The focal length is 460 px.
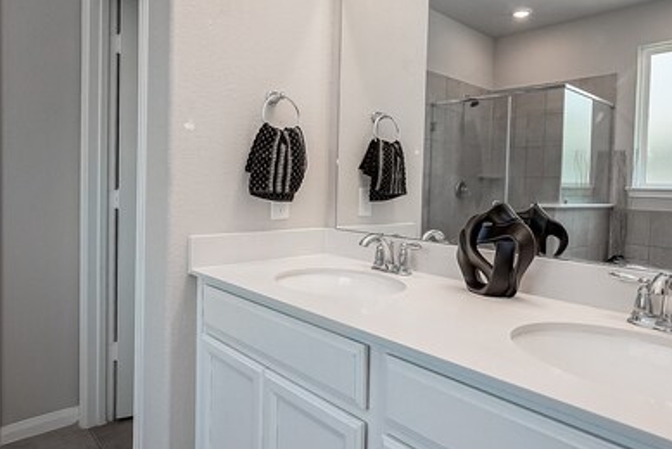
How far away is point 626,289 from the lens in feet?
3.43

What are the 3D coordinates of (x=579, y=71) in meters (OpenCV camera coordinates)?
(0.62, -0.39, 1.14)

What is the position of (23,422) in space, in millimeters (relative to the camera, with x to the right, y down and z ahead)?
(-1374, 862, 2126)

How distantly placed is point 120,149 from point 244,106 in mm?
933

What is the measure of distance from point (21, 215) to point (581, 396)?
87.3 inches

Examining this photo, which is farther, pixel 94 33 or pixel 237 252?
pixel 94 33

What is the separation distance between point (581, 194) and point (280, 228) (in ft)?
3.24

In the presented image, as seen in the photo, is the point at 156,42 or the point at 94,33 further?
the point at 94,33

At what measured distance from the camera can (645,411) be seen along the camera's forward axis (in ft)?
1.93

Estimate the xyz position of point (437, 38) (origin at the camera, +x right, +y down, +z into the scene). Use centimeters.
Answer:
(34, -62, 149)

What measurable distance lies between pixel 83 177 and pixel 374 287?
1471 mm

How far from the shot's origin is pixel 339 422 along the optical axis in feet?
3.23

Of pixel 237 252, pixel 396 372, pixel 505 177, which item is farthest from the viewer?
pixel 237 252

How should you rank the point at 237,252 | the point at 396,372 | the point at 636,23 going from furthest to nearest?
the point at 237,252 → the point at 636,23 → the point at 396,372

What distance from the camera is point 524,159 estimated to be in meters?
1.27

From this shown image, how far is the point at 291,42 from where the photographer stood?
64.7 inches

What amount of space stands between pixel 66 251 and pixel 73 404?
2.39ft

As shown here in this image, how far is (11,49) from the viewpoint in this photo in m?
1.94

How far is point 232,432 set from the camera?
1325mm

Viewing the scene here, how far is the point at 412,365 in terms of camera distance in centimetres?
84

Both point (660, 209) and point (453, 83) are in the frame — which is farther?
point (453, 83)

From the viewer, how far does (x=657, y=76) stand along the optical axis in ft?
3.28

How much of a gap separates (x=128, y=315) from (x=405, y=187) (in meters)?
1.49
